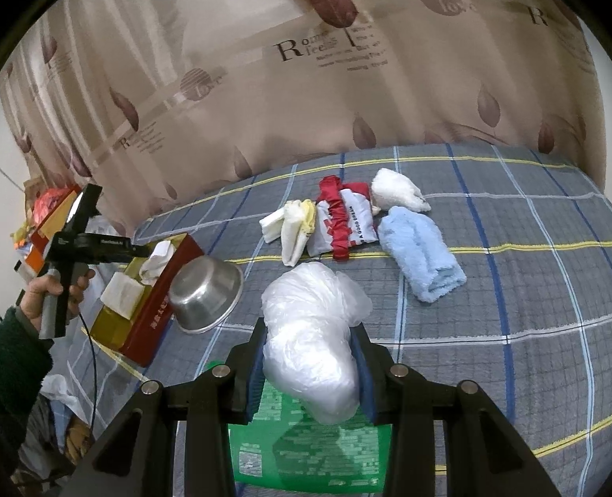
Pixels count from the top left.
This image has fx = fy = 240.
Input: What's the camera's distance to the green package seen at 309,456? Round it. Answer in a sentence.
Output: The green package seen at 309,456 appears at a camera distance of 10 cm.
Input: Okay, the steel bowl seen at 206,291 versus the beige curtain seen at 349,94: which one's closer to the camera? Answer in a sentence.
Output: Comparing how far the steel bowl seen at 206,291 and the beige curtain seen at 349,94 are from the camera, the nearer is the steel bowl.
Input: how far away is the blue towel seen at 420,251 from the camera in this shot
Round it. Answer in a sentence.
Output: The z-distance from the camera to the blue towel seen at 420,251 is 21 cm.
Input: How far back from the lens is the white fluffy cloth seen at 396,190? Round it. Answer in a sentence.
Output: From the viewpoint of this photo, the white fluffy cloth seen at 396,190 is 28 cm away.
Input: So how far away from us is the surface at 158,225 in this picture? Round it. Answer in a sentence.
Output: Relative to the camera, the surface at 158,225 sits at a depth of 63 cm.
